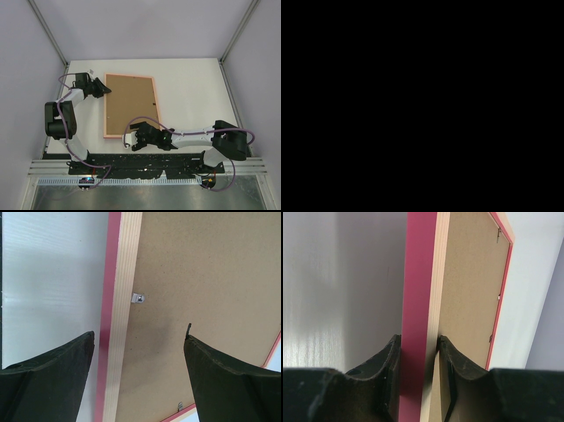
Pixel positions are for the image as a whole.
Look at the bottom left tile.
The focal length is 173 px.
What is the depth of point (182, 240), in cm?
16.3
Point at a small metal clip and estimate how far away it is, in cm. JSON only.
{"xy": [138, 298], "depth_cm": 15.5}
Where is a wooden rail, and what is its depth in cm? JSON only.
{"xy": [125, 321], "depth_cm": 14.0}
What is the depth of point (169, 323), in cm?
19.1
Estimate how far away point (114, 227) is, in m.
0.116
